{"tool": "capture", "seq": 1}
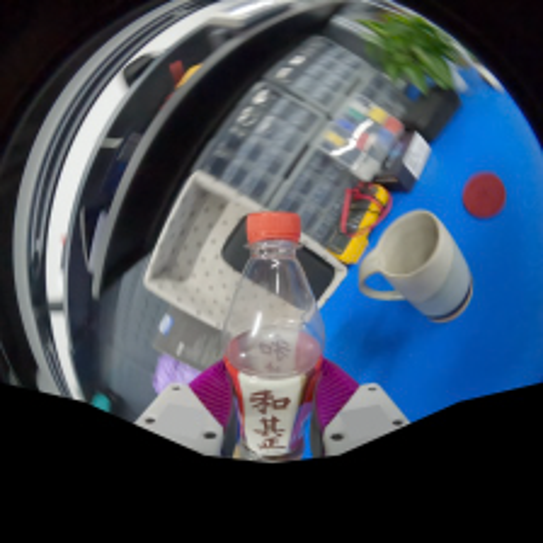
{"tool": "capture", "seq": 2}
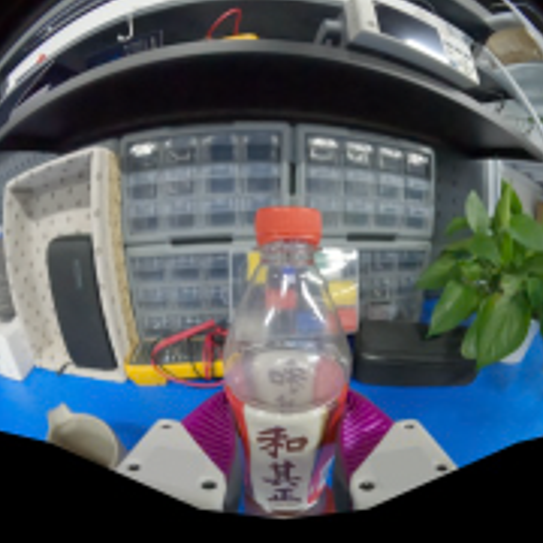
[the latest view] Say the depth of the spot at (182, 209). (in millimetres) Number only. 385
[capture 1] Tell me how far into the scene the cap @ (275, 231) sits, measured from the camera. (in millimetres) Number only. 103
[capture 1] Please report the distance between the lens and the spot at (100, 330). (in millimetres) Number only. 708
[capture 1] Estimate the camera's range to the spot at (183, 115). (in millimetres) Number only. 282
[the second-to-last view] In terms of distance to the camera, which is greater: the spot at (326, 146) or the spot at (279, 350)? spot at (326, 146)
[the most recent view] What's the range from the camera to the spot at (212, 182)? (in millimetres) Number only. 381
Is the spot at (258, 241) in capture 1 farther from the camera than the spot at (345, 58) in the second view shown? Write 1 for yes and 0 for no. 0
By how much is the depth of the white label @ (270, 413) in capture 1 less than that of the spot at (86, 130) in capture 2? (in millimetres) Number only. 308
